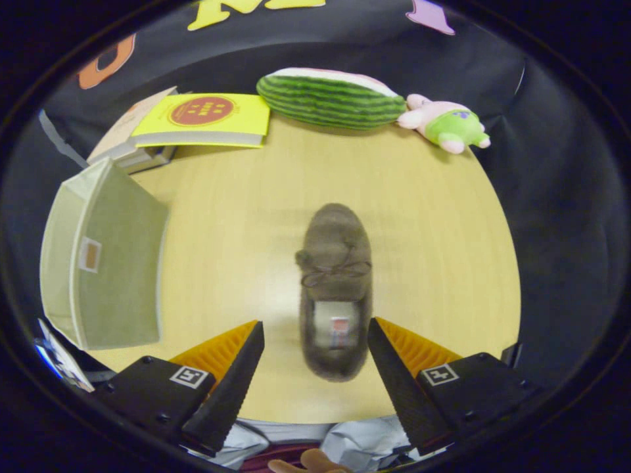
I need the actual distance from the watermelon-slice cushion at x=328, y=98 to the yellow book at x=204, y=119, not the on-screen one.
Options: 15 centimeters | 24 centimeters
24 centimeters
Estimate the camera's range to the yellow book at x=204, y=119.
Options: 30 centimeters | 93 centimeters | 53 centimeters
30 centimeters
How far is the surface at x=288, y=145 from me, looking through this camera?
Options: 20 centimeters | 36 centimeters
36 centimeters
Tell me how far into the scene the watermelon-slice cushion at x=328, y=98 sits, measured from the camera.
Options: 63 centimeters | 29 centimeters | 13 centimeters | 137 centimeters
29 centimeters
